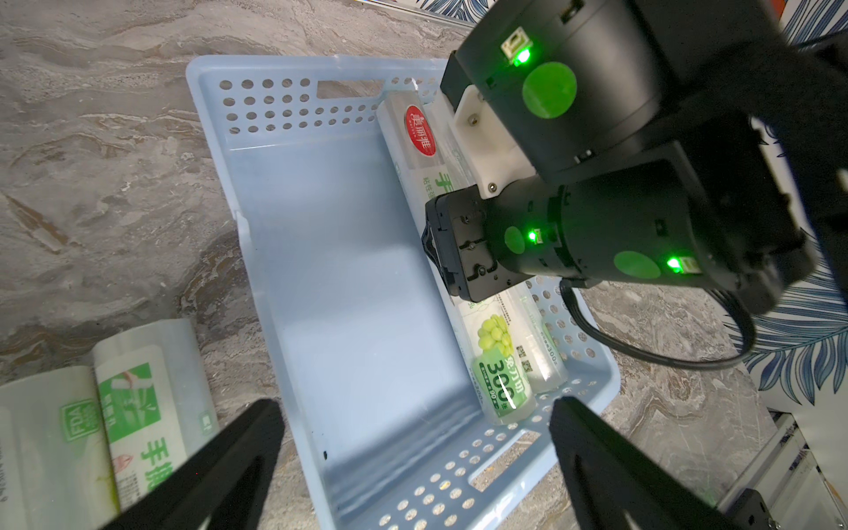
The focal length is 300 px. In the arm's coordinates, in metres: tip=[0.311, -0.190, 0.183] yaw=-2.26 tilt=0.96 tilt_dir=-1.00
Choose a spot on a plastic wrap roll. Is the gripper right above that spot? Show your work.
Plastic wrap roll: pixel (160, 420)
Where the gripper would land: (333, 404)
Offset right in the image ≈ -0.098 m
Offset up in the image ≈ -0.005 m
Image right, in the arm's axes = (cos(yaw), sin(yaw)) = (cos(-2.26), sin(-2.26)) = (-0.636, -0.772)
Image up, in the arm's axes = (-sin(yaw), cos(yaw)) = (0.772, -0.636)
Move = offset right × image right + offset up × image up = -0.098 × (-0.636, -0.772) + (-0.005) × (0.772, -0.636) = (0.058, 0.079) m
New position = tip + move = (0.311, -0.190) + (0.058, 0.079) = (0.369, -0.111) m
Length of the move = √(0.058² + 0.079²) = 0.098 m
Lined up (within 0.02 m)? 0.098 ≥ 0.02, so no
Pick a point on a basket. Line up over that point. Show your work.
Basket: pixel (395, 440)
Where the gripper would land: (333, 404)
Offset right in the image ≈ 0.054 m
Offset up in the image ≈ -0.025 m
Image right, in the arm's axes = (cos(yaw), sin(yaw)) = (cos(-2.26), sin(-2.26)) = (-0.636, -0.772)
Image up, in the arm's axes = (-sin(yaw), cos(yaw)) = (0.772, -0.636)
Move = offset right × image right + offset up × image up = 0.054 × (-0.636, -0.772) + (-0.025) × (0.772, -0.636) = (-0.054, -0.026) m
New position = tip + move = (0.311, -0.190) + (-0.054, -0.026) = (0.257, -0.216) m
Length of the move = √((-0.054)² + (-0.026)²) = 0.060 m
Lined up before the move (within 0.02 m)? 0.060 ≥ 0.02, so no
